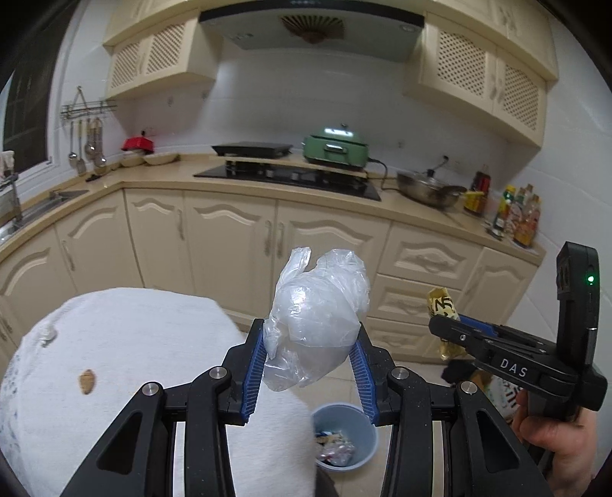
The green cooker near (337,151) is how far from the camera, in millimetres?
870 millimetres
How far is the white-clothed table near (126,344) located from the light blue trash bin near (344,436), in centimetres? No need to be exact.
85 centimetres
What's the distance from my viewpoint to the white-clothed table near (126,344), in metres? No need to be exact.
0.28 metres
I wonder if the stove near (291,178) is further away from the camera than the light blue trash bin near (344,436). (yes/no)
yes
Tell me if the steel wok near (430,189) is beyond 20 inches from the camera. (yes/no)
yes
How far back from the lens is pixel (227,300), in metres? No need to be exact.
1.19 metres
